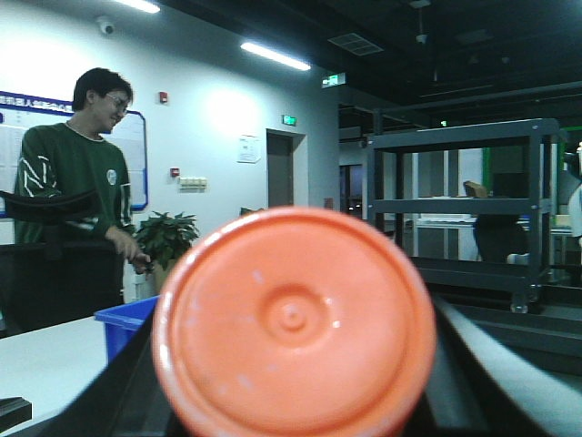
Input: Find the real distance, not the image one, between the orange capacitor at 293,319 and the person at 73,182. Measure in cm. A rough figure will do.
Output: 197 cm
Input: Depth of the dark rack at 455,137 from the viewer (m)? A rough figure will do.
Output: 1.72 m
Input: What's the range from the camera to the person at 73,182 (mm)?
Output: 1829 mm
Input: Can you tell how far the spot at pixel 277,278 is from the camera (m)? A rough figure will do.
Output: 0.08 m
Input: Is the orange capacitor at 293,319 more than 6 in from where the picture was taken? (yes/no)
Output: No
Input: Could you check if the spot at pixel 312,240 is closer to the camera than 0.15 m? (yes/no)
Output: Yes
